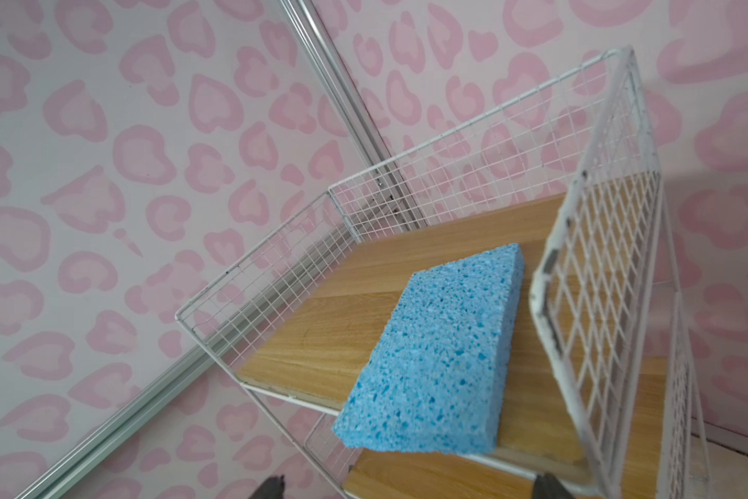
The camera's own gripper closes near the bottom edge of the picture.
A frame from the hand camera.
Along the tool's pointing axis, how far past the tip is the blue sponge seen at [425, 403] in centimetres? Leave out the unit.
5.3
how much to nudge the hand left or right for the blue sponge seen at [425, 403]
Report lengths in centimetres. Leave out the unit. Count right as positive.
+1.0
